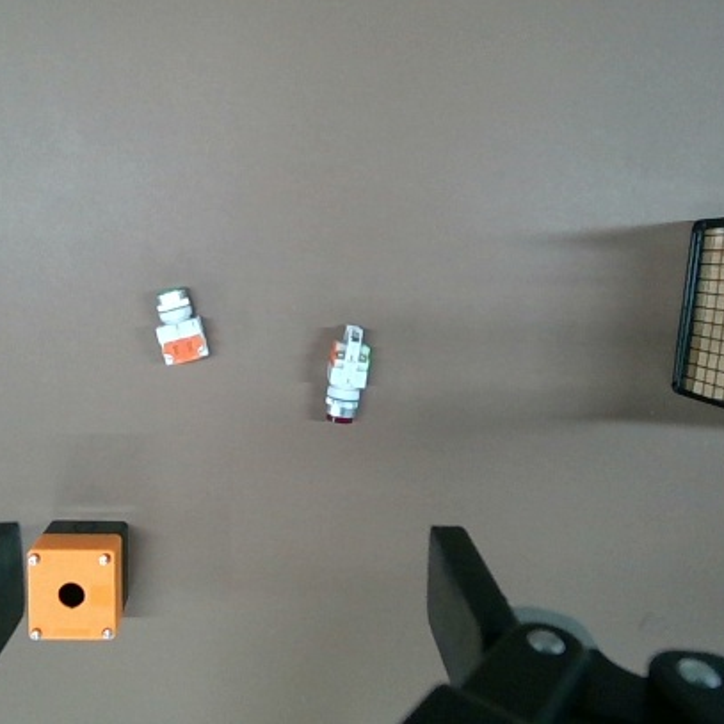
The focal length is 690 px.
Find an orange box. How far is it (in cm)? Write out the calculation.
Location: (75, 564)
Opposite edges: (77, 522), (77, 639)
Apparent size = 639 − 522 = 117 px
Actual size ≈ 9.6 cm
Depth = focal length × actual size ÷ apparent size = 690 × 9.6 ÷ 117 = 56.6 cm
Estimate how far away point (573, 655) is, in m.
0.102
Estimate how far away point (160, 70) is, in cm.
59.3
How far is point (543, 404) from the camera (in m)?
0.626
